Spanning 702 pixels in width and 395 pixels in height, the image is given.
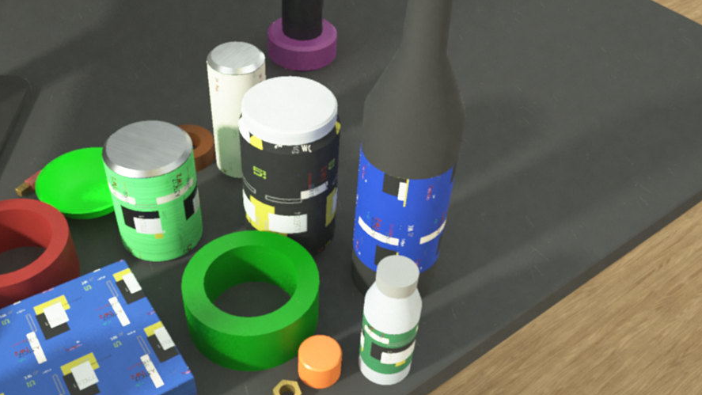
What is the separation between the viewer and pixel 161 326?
1.839ft

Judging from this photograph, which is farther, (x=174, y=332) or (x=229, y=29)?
(x=229, y=29)

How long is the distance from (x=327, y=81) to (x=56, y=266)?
40.7cm

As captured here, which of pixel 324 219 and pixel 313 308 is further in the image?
pixel 324 219

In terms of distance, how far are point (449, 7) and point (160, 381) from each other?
331 millimetres

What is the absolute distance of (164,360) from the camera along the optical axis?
1.767ft

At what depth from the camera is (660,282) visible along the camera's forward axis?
1.90 metres

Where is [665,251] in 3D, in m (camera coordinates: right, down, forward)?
(0.858, 0.147, 1.979)

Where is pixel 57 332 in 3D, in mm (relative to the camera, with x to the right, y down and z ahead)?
(-223, 103, 551)

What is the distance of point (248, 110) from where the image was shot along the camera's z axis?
58.1 cm

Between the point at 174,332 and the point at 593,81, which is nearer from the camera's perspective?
the point at 174,332

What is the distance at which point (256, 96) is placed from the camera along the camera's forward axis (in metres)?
0.59

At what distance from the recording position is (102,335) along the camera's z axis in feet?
1.81

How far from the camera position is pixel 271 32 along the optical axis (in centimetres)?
89.1

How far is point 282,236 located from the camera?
2.056ft

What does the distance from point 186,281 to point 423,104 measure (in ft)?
0.79

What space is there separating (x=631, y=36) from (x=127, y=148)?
719 millimetres
